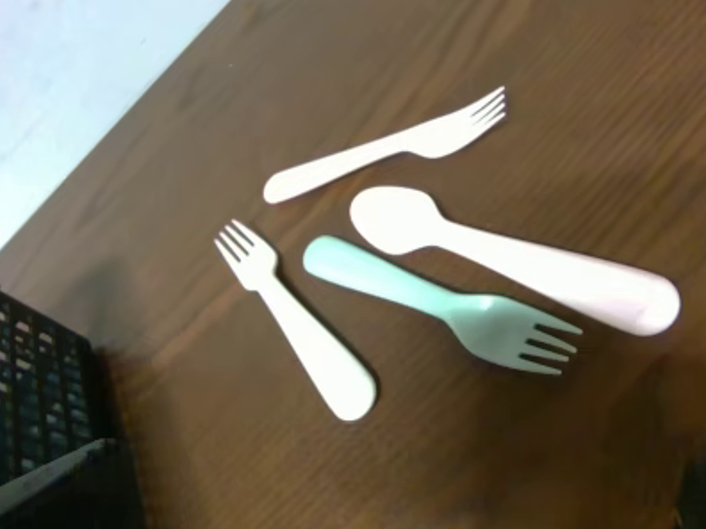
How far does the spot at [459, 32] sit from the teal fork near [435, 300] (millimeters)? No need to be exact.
171mm.
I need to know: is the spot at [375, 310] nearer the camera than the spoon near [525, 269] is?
No.
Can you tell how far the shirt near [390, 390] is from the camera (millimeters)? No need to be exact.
No shirt in view.
